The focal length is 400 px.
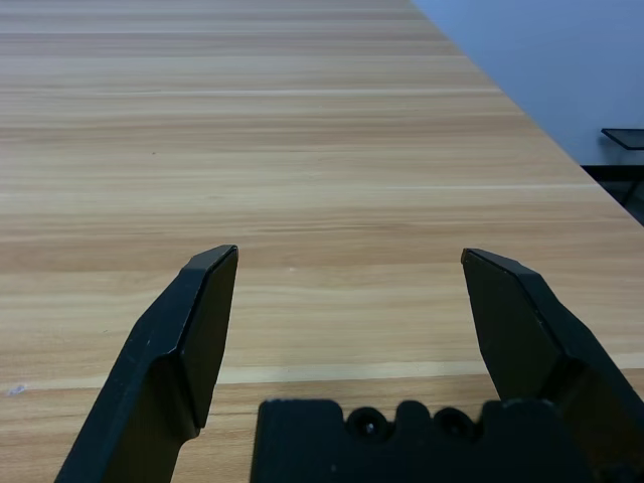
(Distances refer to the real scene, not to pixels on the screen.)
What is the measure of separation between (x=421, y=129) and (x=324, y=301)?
9.27 inches

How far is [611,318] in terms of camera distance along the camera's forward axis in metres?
0.236

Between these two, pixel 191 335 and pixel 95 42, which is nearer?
pixel 191 335

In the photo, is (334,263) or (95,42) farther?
(95,42)

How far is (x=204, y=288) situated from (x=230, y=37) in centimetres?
57.4

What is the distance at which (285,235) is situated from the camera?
0.285 metres

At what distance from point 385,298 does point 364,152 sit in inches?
6.59

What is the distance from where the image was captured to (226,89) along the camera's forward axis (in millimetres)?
454

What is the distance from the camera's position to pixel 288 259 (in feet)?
0.880

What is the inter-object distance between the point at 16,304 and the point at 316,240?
0.633 ft

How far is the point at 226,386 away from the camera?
19.7 centimetres

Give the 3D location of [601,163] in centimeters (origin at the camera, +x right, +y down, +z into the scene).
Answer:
(98.5, -26.0, 136.8)

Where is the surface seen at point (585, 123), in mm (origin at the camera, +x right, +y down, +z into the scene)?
(871, -375, 1284)

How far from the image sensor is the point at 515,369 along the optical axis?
3.78 inches

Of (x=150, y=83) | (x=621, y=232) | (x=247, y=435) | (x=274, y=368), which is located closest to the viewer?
(x=247, y=435)

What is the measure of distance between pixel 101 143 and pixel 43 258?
143 mm

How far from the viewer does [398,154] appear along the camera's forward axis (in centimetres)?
36.5

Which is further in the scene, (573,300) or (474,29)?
(474,29)

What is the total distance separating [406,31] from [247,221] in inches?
18.62

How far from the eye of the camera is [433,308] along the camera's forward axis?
24.0 centimetres

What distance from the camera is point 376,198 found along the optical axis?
31.8 centimetres

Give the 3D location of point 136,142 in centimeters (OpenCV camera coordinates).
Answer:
(-17.0, -9.1, 37.3)

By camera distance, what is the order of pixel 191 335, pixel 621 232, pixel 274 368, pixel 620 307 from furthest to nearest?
pixel 621 232 → pixel 620 307 → pixel 274 368 → pixel 191 335
